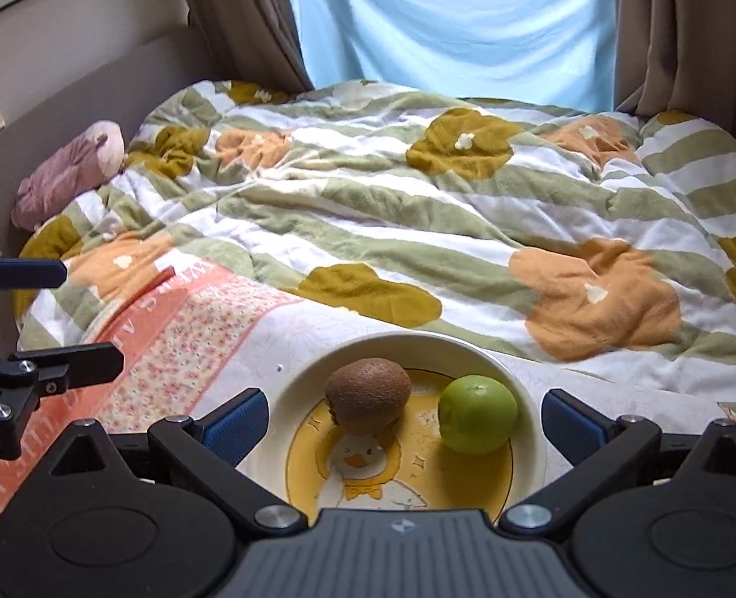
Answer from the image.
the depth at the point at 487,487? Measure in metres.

0.263 metres

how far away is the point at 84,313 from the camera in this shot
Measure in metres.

0.786 metres

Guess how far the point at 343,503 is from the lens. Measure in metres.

0.277 metres

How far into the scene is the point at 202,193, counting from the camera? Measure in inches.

41.3 inches

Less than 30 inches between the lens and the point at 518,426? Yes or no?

yes

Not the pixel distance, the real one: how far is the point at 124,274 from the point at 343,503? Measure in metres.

0.812 metres

